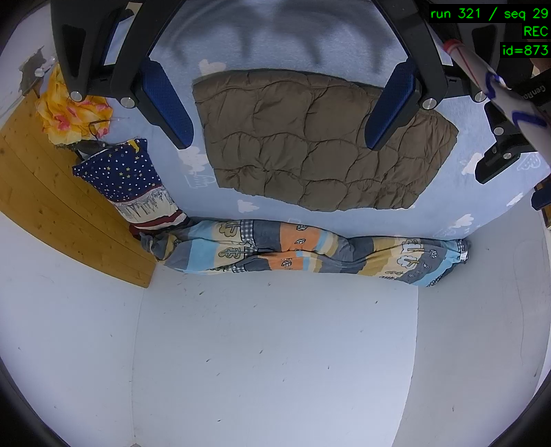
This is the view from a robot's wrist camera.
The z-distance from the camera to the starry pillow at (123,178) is 58.9 cm.
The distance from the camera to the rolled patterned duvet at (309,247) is 91.5 cm.
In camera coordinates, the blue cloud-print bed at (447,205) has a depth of 60.9 cm.
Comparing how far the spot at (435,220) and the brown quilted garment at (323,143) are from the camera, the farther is the spot at (435,220).
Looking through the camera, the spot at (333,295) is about 123.8 cm away.
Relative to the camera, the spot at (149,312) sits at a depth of 113.3 cm.
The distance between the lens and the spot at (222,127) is 37.6 cm.
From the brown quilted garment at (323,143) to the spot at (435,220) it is 69.1 cm.
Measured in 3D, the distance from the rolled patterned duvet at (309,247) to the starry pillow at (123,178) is 79.8 cm.
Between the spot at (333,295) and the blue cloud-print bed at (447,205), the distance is 88.9 cm.
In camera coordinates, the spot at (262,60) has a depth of 31.2 cm.
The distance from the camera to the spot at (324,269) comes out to 106.4 cm.
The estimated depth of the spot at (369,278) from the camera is 128.2 cm.
